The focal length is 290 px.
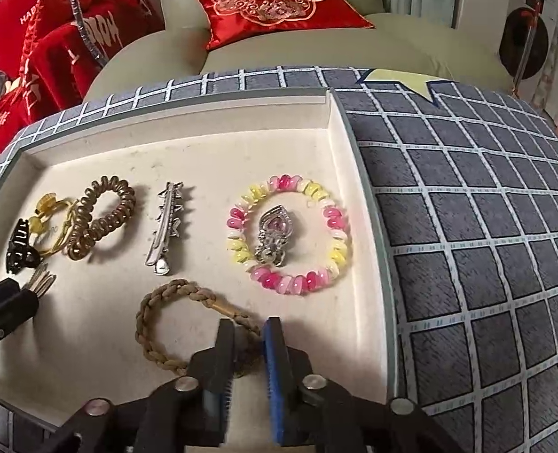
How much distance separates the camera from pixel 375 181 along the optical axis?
178mm

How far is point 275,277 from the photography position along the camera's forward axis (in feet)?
0.445

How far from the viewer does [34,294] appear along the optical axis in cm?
13.0

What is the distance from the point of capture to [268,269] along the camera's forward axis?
0.455 ft

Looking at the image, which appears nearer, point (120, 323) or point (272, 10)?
point (120, 323)

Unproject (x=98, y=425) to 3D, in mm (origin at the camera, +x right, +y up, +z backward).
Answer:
(-41, -46, -46)

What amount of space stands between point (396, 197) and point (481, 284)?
75 millimetres

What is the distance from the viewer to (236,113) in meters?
0.193

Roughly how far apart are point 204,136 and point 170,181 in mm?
48

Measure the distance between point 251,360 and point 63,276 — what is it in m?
0.131

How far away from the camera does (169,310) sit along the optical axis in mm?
131

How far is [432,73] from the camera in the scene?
46.3 cm

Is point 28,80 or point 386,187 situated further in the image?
point 28,80

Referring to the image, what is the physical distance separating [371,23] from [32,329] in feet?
2.733

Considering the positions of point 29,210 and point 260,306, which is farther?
point 29,210

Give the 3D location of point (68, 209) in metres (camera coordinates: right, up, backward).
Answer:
(-0.154, 0.017, -0.173)

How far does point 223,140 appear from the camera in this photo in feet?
0.661
